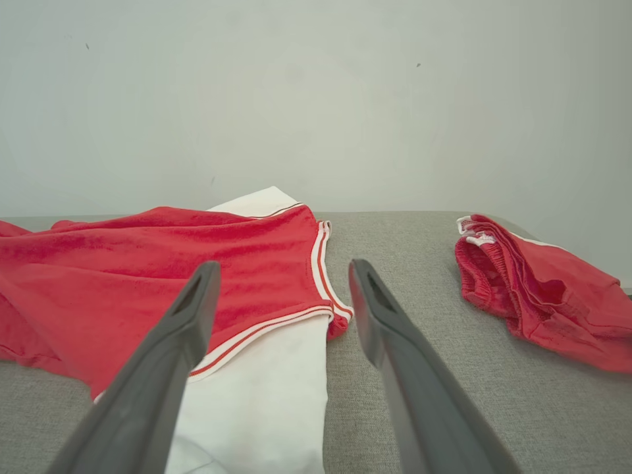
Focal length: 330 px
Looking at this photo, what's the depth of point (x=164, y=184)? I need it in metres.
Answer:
0.651 meters
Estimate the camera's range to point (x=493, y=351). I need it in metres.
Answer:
0.250 meters
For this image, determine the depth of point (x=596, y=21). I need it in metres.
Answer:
0.582 meters
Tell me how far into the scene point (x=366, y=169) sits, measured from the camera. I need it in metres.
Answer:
0.663 meters
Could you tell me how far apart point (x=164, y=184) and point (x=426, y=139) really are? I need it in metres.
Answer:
0.527 meters
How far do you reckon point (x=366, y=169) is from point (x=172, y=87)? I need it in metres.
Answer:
0.390 meters
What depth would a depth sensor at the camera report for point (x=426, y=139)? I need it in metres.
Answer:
0.646 meters
